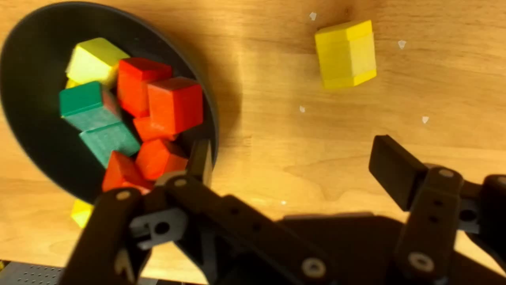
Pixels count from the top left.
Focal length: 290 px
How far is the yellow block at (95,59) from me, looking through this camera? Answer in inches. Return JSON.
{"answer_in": 9.0}
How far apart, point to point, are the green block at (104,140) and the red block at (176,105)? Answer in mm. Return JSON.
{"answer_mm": 80}
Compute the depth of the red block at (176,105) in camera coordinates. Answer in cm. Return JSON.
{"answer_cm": 22.3}
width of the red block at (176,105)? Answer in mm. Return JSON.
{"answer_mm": 43}
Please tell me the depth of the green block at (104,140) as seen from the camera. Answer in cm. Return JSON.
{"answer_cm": 25.1}
